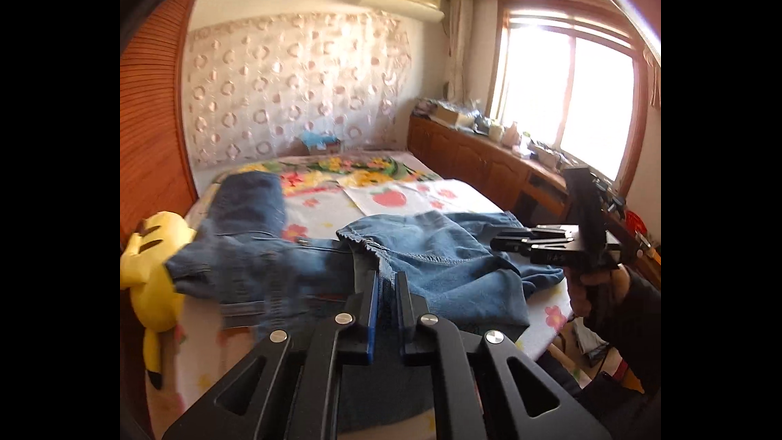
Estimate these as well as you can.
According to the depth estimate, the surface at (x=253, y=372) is 0.04 m from the camera.
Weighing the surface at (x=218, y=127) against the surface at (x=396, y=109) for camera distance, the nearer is the surface at (x=218, y=127).
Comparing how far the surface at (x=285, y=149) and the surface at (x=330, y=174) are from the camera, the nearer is the surface at (x=330, y=174).
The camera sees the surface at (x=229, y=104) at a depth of 1.29 m.
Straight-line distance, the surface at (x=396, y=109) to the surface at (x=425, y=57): 0.75 m.
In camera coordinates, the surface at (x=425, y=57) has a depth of 1.84 m.
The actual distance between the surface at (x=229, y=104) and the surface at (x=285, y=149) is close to 0.76 m.
